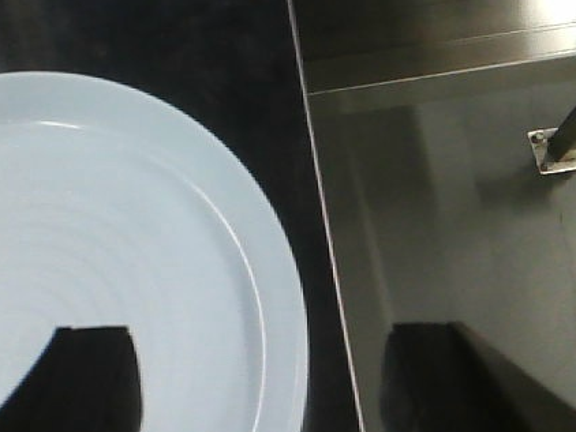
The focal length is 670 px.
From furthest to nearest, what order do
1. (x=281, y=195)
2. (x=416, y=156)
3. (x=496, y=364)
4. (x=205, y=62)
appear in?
(x=416, y=156)
(x=205, y=62)
(x=281, y=195)
(x=496, y=364)

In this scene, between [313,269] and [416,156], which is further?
[416,156]

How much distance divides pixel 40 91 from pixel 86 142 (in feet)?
0.076

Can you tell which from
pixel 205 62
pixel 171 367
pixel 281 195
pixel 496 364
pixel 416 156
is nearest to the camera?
pixel 496 364

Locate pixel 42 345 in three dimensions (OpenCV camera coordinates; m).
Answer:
(-0.077, 0.041, 0.212)

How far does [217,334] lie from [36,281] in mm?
63

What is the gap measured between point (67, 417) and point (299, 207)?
145 mm

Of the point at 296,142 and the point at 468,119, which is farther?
the point at 468,119

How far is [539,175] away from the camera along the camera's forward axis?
3.666 feet

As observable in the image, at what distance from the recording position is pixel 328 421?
0.204m

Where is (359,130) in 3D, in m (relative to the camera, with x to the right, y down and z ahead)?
(0.124, -0.149, 1.174)

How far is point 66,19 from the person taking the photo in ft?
0.855

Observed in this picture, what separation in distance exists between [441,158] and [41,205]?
0.980m

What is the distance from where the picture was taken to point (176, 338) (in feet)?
0.693

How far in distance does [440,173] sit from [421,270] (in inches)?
6.74

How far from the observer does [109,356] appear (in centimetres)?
10.1

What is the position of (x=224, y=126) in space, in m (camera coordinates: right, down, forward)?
(-0.022, -0.032, 0.240)

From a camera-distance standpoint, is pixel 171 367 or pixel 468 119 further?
pixel 468 119

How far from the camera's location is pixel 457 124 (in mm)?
1163

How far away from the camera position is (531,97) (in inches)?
46.10

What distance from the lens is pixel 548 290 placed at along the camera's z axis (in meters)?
1.050

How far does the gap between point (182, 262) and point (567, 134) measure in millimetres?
855

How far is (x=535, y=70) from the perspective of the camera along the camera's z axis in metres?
0.717
